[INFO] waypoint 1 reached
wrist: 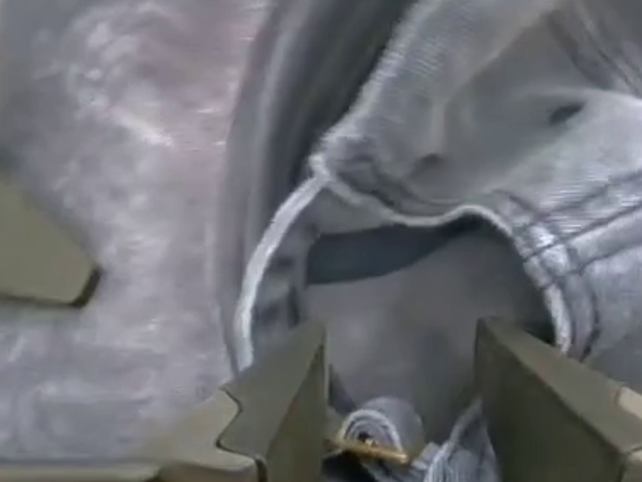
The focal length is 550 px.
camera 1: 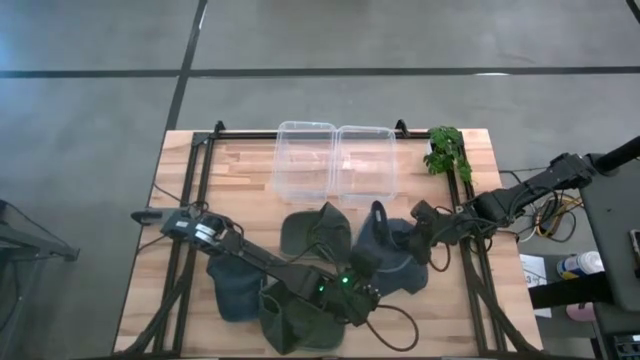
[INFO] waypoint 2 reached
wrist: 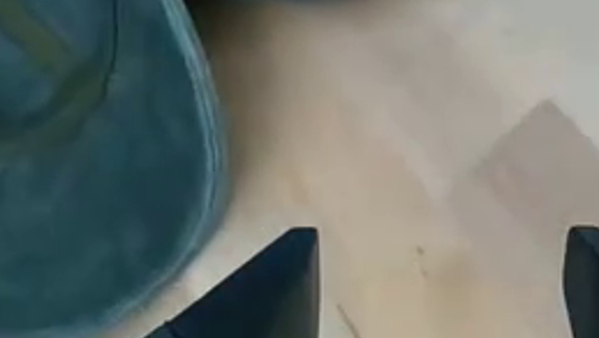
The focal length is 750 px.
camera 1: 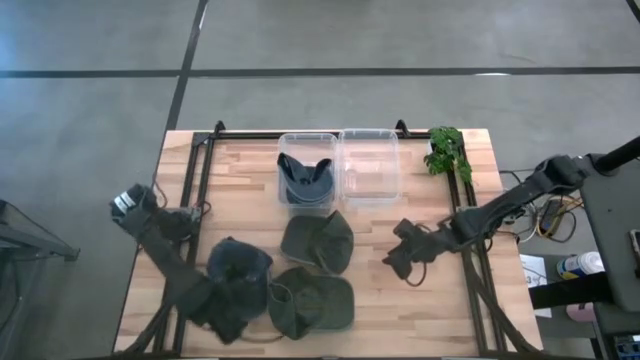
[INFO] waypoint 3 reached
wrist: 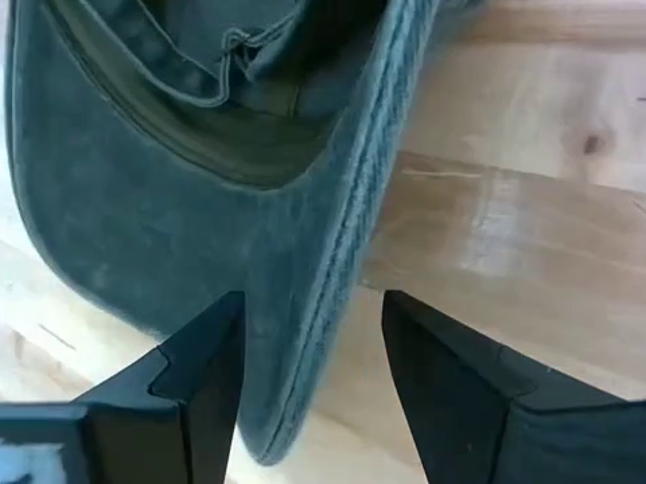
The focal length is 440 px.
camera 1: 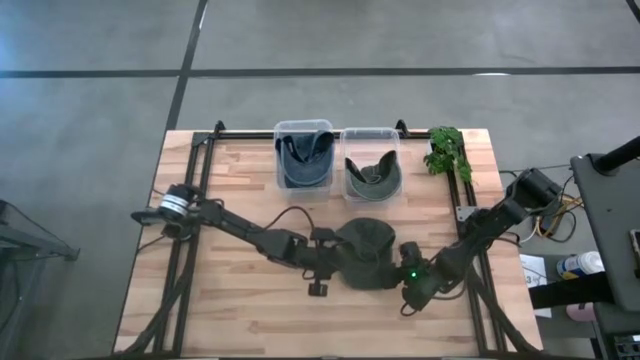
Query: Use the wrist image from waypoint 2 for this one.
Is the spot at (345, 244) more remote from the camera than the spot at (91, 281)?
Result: no
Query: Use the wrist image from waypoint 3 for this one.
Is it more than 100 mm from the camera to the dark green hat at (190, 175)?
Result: yes
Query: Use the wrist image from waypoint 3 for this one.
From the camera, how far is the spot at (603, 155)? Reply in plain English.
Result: Its depth is about 114 mm.
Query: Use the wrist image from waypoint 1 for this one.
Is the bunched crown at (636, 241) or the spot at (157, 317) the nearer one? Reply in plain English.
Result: The bunched crown at (636, 241) is the nearer one.
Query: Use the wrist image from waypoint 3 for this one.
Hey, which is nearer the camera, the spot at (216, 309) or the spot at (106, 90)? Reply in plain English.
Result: The closer one is the spot at (216, 309).
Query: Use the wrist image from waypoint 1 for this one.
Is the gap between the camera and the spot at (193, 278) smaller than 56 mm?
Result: no
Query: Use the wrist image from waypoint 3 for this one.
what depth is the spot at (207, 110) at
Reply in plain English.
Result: The camera is 155 mm from the spot at (207, 110).
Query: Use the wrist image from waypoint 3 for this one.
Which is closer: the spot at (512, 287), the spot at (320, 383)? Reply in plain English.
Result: The spot at (512, 287) is in front.
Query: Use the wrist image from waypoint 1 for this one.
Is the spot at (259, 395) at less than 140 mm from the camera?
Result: yes
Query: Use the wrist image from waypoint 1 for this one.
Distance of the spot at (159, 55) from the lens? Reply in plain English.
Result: The camera is 138 mm from the spot at (159, 55).
